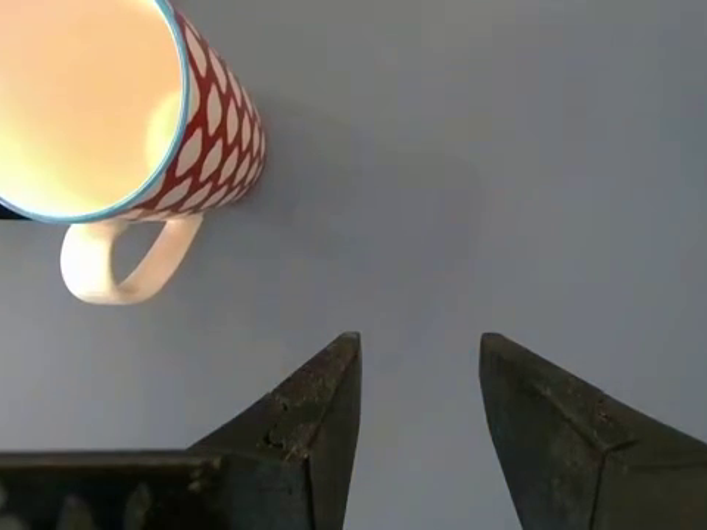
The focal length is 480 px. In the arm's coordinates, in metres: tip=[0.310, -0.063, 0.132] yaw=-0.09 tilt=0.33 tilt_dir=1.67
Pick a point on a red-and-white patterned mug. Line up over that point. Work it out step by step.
Red-and-white patterned mug: pixel (41, 111)
Spot straight below the gripper: (417, 302)
Error right in the image ~ -0.116 m
Error up in the image ~ 0.068 m
Image right, in the arm's axes = (cos(yaw), sin(yaw)) = (cos(-0.09), sin(-0.09)) = (0.996, -0.090)
Image up, in the arm's axes = (-sin(yaw), cos(yaw)) = (0.090, 0.996)
Move = error right * image right + error up * image up = -0.116 * (0.996, -0.090) + 0.068 * (0.090, 0.996) = (-0.109, 0.078) m
Goal = tip + move = (0.310, -0.063) + (-0.109, 0.078) = (0.201, 0.015) m
Distance to move = sqrt((-0.109)**2 + 0.078**2) = 0.134 m
Lined up already (within 0.02 m)? 0.134 >= 0.02, so no
